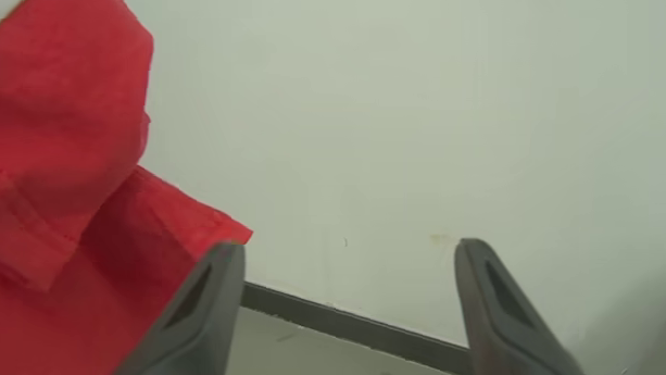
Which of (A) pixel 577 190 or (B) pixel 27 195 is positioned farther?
(A) pixel 577 190

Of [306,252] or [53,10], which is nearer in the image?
[53,10]

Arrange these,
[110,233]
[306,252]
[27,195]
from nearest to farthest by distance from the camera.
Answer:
[27,195], [110,233], [306,252]

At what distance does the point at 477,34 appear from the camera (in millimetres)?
507

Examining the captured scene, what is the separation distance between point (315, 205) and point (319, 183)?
0.04 m

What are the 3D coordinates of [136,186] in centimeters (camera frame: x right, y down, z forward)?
(-6.2, 0.0, 17.3)

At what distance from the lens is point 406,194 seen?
0.61m

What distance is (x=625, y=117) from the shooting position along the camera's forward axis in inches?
18.62

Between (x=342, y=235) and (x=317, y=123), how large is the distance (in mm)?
149

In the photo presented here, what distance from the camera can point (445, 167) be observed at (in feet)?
1.89

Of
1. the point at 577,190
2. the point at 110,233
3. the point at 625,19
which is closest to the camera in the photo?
the point at 110,233

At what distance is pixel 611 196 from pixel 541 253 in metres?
0.10

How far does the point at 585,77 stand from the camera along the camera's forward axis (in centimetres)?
47.6

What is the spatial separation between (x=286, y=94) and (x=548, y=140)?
0.30m

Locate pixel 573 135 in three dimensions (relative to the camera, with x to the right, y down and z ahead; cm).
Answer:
(23.1, -5.1, 50.2)

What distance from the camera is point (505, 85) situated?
1.681 ft

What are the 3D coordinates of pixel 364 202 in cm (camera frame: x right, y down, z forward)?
(3.9, 1.9, 64.7)

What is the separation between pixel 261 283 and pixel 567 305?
1.417 ft

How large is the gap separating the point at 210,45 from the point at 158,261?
519 mm

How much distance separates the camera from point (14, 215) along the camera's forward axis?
0.478 ft

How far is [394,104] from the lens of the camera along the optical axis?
57.5cm

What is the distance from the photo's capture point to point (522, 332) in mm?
83
